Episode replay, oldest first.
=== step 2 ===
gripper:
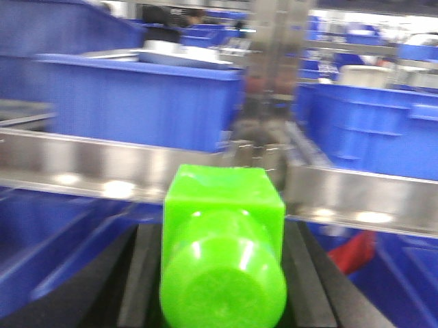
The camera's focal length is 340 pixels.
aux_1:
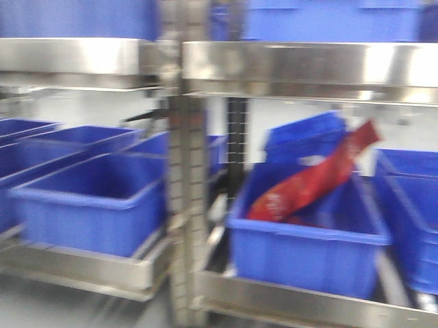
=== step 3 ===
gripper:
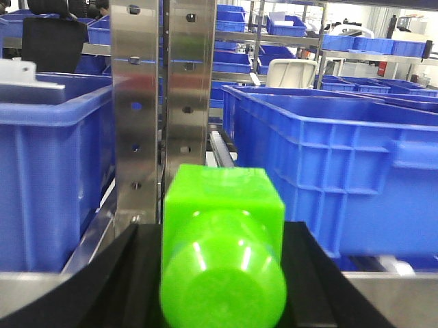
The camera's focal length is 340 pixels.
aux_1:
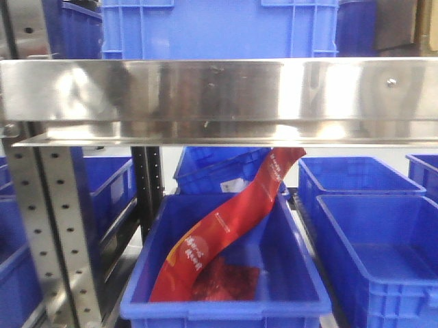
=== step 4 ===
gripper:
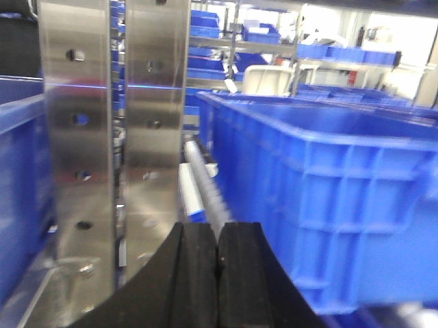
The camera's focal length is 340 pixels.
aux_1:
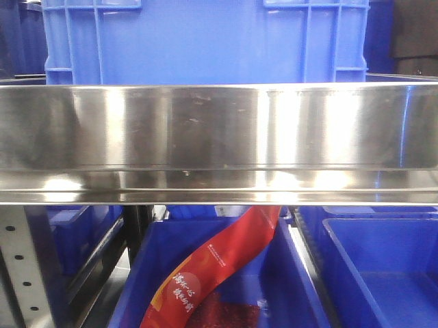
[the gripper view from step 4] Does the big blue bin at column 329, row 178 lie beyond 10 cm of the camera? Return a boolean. true
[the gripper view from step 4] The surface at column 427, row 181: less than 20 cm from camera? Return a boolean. false
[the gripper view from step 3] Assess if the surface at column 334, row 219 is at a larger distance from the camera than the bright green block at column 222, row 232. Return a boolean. true
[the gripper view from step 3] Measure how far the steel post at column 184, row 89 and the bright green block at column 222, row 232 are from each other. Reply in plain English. A straight line from the steel post at column 184, row 89 to the bright green block at column 222, row 232 would be 28.9 cm long.
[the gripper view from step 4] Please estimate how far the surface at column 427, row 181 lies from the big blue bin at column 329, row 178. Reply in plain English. The segment joining the surface at column 427, row 181 and the big blue bin at column 329, row 178 has a length of 7.3 cm.
